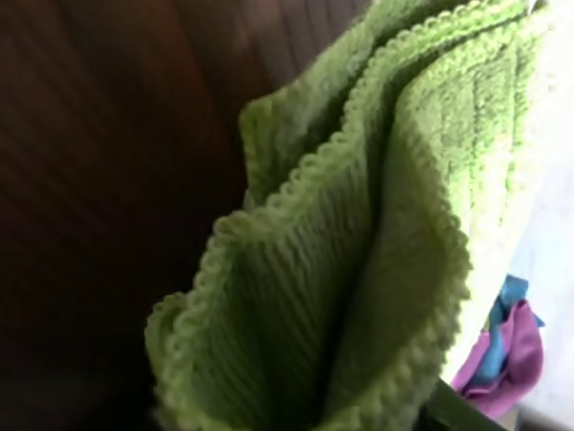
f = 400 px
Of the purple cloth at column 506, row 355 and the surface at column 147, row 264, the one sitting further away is the purple cloth at column 506, row 355.
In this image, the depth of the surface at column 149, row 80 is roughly 7 cm.
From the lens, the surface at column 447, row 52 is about 8 cm away.
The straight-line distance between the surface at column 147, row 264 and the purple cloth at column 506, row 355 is 60 cm.
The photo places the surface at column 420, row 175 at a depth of 6 cm.
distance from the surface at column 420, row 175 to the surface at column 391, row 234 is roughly 1 cm
